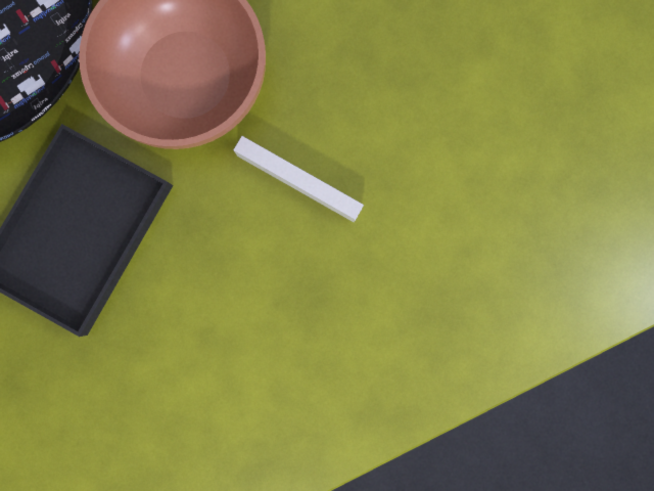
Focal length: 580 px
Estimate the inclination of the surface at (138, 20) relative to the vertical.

48 degrees

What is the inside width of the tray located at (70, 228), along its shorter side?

9 centimeters

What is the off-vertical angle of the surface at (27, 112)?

60 degrees

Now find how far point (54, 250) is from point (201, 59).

19 centimeters

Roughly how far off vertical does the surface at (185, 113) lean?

89 degrees

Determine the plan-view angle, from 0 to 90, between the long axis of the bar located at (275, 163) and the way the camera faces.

61 degrees

